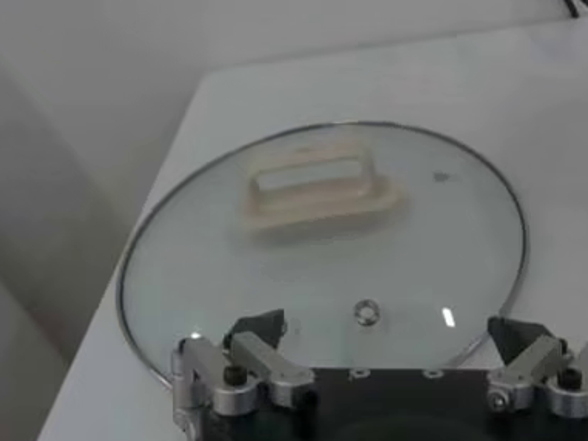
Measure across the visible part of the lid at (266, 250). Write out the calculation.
Actual size ≈ 28.0 cm
Edge pixels: (125, 256), (526, 239)
Size in pixels = √((526 - 125)² + (256 - 239)²) = 401 px
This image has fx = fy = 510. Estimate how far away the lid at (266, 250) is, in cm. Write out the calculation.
Depth = focal length × actual size / size in pixels = 510 × 28.0 / 401 = 35.6 cm
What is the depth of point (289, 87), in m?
0.550
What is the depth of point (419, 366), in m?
0.269
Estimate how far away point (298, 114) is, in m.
0.500
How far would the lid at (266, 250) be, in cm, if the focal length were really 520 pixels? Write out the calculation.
Depth = focal length × actual size / size in pixels = 520 × 28.0 / 401 = 36.3 cm
